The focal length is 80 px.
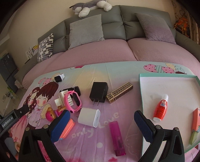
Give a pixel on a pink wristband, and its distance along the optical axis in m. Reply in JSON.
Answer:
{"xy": [73, 101], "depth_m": 0.228}

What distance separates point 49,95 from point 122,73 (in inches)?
12.11

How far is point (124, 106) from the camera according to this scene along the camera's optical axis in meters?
0.18

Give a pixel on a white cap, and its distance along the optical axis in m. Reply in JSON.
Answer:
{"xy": [165, 97], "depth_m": 0.140}

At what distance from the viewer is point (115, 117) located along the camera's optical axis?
0.17 meters

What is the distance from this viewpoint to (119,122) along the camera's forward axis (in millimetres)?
158

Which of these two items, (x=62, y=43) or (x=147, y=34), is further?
(x=62, y=43)

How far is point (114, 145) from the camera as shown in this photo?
0.12 meters

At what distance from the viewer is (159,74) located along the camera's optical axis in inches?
7.19

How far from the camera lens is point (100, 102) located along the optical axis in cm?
20.7

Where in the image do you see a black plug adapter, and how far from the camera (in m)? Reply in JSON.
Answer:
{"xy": [98, 92], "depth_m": 0.200}

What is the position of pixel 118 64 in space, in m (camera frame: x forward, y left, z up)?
(0.311, -0.072, 0.103)

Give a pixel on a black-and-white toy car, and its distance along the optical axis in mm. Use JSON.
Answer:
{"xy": [74, 88], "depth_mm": 226}

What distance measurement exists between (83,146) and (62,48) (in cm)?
114.4

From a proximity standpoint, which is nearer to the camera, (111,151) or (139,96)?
(111,151)

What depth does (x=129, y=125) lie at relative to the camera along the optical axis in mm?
147

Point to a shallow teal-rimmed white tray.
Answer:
[142,94]

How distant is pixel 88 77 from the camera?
0.29m

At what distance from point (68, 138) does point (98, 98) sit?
0.444ft

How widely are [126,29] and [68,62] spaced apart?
725mm

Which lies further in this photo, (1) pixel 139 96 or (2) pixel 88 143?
(1) pixel 139 96

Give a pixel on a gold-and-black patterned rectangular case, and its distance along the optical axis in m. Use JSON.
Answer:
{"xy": [119, 92], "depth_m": 0.197}

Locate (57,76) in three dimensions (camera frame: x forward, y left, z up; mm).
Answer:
(305, 198, 52)
